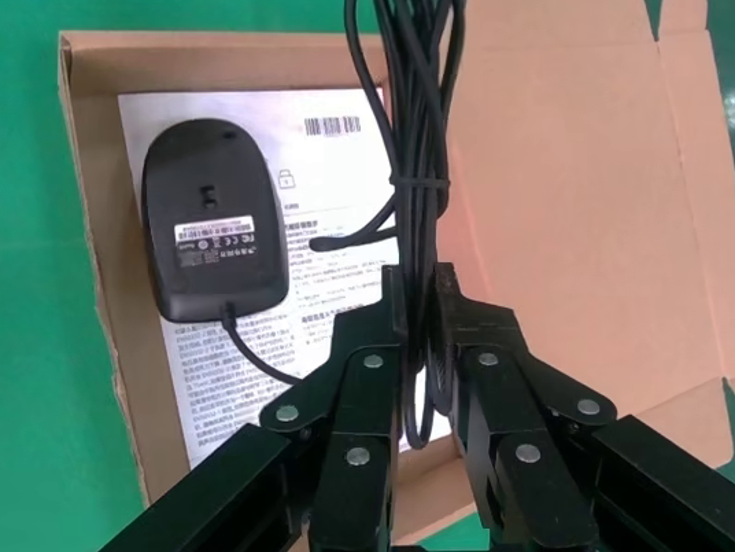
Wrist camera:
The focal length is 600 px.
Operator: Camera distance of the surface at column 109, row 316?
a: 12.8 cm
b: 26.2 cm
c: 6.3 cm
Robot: b
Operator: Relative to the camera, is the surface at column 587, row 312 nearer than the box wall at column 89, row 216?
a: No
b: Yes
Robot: a
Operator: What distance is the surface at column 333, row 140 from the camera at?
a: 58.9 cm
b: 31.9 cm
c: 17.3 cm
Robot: b
